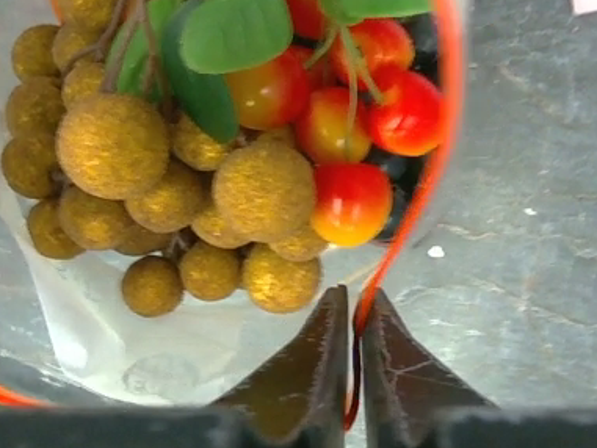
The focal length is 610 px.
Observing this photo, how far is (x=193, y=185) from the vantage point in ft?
0.549

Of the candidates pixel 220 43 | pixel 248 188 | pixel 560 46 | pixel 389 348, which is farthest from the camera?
pixel 560 46

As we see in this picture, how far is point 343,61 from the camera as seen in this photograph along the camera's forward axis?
0.169 m

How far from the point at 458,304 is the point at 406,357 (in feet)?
0.817

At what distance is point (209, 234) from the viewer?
17.9 centimetres

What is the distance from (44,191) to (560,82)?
0.803 feet

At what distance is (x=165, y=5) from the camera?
5.96 inches

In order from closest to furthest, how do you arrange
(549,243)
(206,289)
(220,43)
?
(220,43)
(206,289)
(549,243)

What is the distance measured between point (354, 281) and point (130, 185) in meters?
0.206

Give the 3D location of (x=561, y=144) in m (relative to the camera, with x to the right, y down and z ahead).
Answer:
(0.137, -0.041, 0.306)

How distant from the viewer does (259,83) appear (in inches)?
6.28

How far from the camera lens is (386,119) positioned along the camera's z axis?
17.1 centimetres

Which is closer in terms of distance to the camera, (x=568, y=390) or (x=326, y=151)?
(x=326, y=151)

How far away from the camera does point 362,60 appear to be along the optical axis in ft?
0.539

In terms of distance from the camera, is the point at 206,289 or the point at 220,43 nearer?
the point at 220,43

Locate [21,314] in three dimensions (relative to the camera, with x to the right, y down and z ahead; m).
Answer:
(-0.170, 0.056, 0.395)

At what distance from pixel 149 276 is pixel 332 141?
0.074 m

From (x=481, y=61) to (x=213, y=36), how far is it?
21.0cm

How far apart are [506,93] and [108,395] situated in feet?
0.975

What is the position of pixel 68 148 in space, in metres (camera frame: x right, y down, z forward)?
(-0.053, -0.018, 0.147)

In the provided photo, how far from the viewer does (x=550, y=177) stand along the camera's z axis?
12.23 inches

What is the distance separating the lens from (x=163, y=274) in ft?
0.656

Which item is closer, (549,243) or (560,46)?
(560,46)
